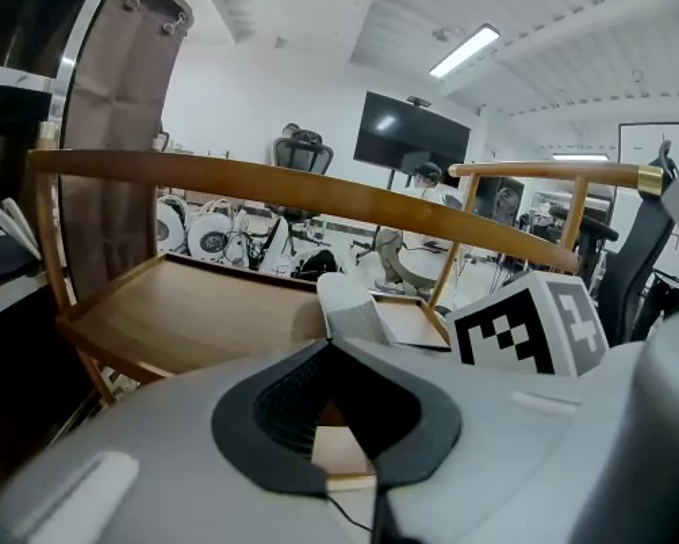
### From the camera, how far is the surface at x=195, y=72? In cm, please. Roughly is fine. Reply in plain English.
Measured from the camera, the surface at x=195, y=72 is 179 cm away.

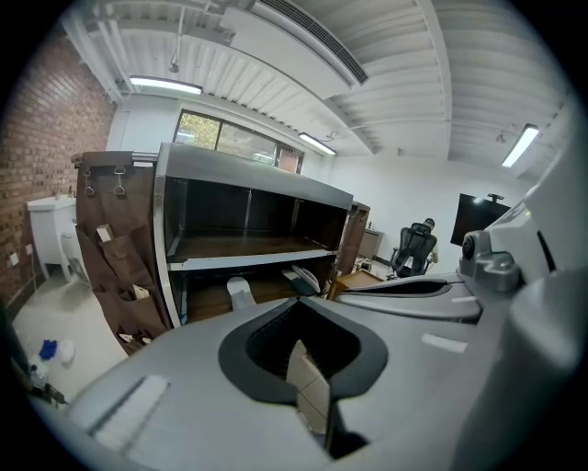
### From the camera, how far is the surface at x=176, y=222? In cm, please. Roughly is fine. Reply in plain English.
Measured from the camera, the surface at x=176, y=222 is 52 cm away.

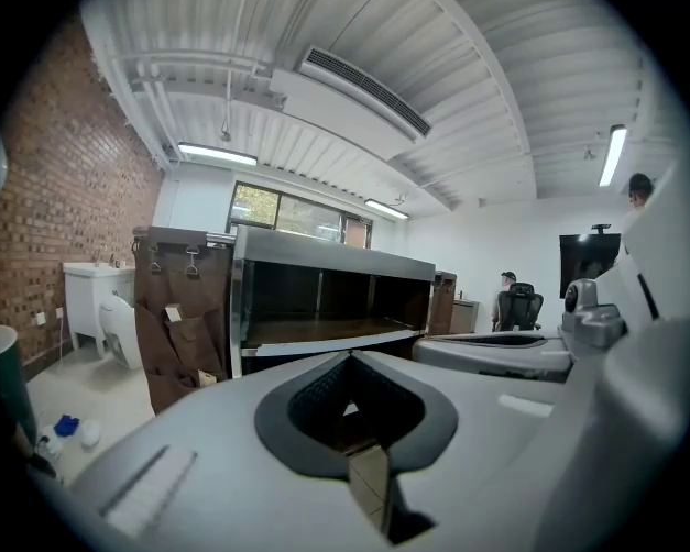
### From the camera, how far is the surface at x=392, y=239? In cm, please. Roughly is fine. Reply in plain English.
Measured from the camera, the surface at x=392, y=239 is 465 cm away.

